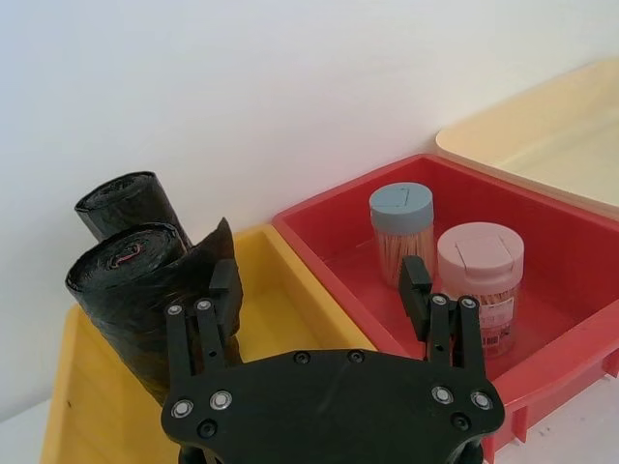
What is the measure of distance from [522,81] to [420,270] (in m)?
0.434

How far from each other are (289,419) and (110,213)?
17.3 cm

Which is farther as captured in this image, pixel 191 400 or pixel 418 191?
pixel 418 191

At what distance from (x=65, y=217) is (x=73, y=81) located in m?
0.102

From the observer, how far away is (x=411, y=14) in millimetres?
364

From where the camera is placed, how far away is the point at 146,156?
0.295m

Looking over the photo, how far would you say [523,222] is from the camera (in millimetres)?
314

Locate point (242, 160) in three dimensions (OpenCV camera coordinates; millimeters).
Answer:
(-57, -62, 329)

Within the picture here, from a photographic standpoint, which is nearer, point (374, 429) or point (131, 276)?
point (374, 429)

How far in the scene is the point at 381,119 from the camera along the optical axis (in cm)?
38.6

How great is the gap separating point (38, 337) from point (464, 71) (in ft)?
1.625

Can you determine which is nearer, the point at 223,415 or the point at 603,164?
the point at 223,415

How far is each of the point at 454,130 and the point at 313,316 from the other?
11.21 inches

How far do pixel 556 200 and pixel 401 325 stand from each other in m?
0.151

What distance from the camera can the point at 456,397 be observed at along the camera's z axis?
0.342 ft

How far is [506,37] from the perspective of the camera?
43.4 centimetres

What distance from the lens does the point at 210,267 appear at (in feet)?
0.551

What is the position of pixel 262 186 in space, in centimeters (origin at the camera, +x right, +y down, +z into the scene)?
(-4.2, -4.3, 34.7)

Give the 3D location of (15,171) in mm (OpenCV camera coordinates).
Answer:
(-205, -43, 263)

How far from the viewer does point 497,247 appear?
0.713 ft

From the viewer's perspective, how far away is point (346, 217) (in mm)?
388

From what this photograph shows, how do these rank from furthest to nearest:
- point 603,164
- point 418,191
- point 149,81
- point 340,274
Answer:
1. point 603,164
2. point 340,274
3. point 418,191
4. point 149,81

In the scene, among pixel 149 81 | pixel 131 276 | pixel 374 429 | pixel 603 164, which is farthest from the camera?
pixel 603 164
